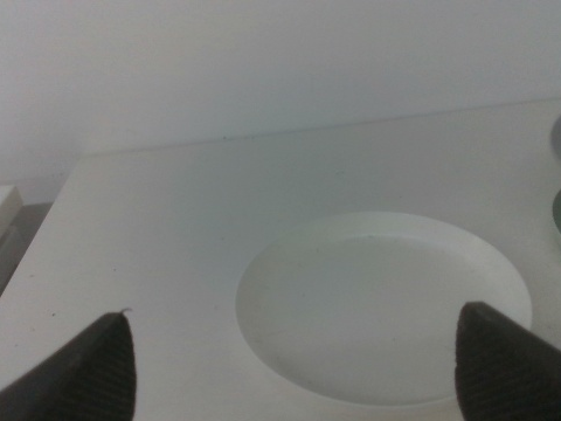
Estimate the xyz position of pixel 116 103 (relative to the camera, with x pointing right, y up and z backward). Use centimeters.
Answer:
(-18.1, 11.8, -58.6)

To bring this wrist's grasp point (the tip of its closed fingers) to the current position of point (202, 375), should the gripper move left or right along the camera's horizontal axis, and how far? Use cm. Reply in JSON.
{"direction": "left", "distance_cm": 5.0}

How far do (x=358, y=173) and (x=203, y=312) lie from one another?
223 millimetres

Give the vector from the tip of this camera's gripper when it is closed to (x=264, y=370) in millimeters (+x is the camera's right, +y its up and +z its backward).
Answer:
(-14, -65, -193)

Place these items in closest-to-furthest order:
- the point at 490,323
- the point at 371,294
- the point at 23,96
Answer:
1. the point at 490,323
2. the point at 371,294
3. the point at 23,96

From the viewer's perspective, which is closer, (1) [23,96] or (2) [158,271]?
(2) [158,271]

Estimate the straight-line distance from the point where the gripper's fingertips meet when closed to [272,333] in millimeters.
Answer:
221

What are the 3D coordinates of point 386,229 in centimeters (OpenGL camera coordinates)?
(8.2, -1.5, -40.8)

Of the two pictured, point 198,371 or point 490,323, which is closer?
point 490,323

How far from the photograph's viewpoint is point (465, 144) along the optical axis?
53.7 centimetres

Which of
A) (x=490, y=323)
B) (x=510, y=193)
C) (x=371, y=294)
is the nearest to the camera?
(x=490, y=323)

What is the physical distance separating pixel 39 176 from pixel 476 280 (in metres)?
0.501

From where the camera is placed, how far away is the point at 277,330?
13.24 inches

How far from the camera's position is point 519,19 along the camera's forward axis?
1.867 feet

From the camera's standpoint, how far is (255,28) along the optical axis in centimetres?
55.5

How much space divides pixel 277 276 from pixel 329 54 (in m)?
0.295

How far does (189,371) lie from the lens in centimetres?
31.8

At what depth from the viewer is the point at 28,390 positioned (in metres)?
0.083

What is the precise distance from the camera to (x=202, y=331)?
0.345m

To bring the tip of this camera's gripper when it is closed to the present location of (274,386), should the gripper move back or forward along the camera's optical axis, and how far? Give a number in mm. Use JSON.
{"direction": "forward", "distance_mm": 183}

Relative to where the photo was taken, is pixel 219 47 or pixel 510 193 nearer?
pixel 510 193

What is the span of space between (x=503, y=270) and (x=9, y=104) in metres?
0.520

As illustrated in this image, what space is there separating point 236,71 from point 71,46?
17.1 centimetres

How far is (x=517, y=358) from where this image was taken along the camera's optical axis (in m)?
0.091

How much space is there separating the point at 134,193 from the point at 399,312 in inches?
11.77

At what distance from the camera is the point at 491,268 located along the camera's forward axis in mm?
350

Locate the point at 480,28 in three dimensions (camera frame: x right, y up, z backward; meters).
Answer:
(0.216, 0.196, -0.571)
